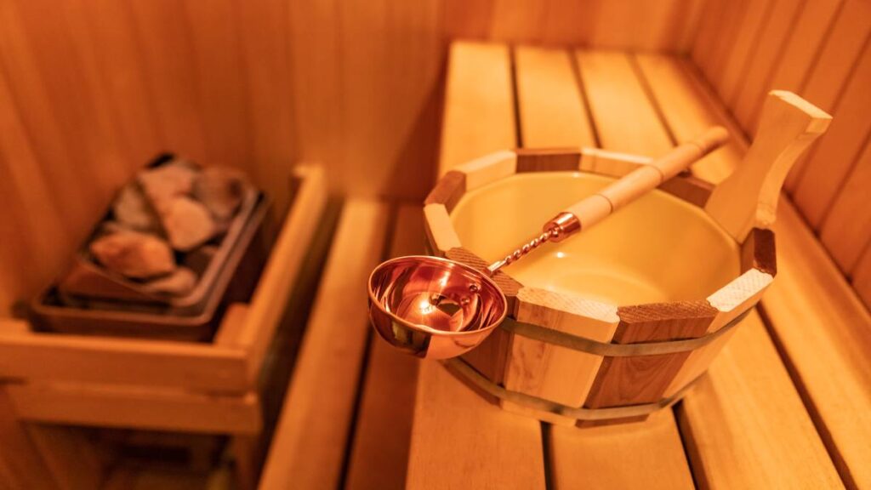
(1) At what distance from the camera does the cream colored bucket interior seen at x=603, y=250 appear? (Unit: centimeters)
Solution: Measured from the camera, the cream colored bucket interior seen at x=603, y=250 is 72.2 cm away.
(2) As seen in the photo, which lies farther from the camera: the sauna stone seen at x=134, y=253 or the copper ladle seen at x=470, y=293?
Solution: Of the sauna stone seen at x=134, y=253 and the copper ladle seen at x=470, y=293, the one sitting further away is the sauna stone.
